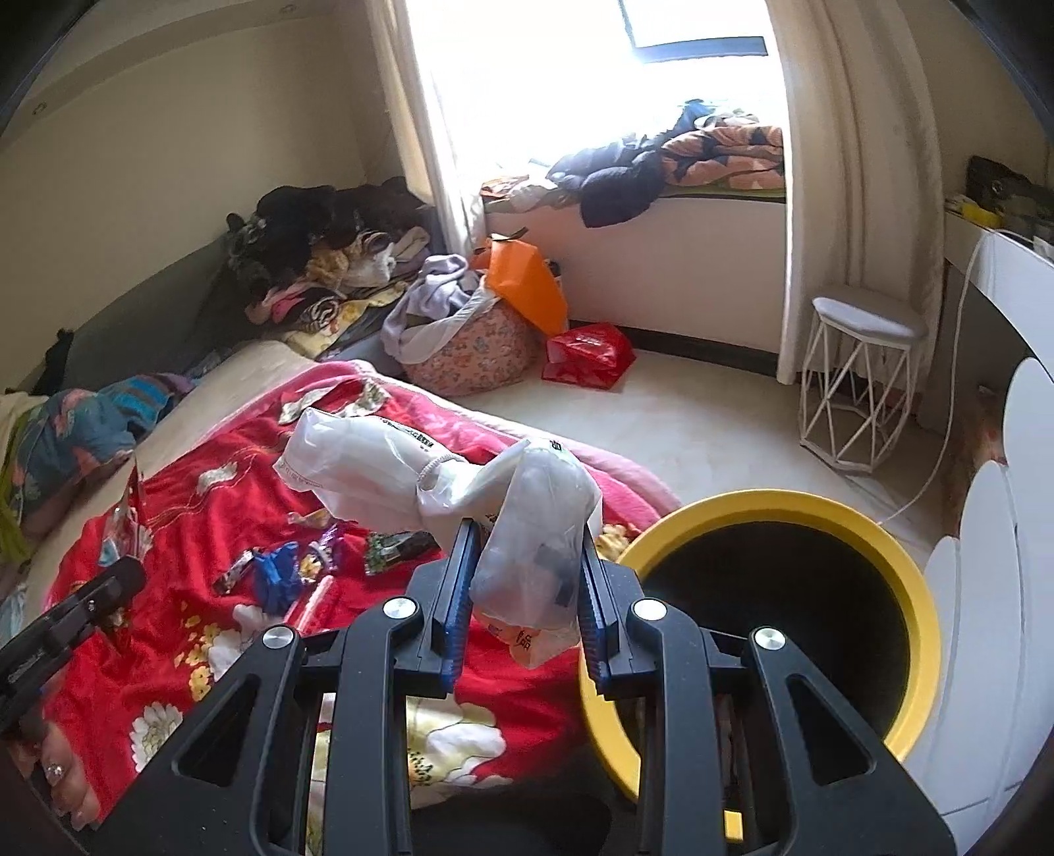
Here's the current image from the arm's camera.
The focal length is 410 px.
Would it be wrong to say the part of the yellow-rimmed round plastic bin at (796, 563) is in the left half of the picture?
Yes.

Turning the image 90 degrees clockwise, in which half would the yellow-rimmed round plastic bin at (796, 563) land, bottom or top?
Bottom.

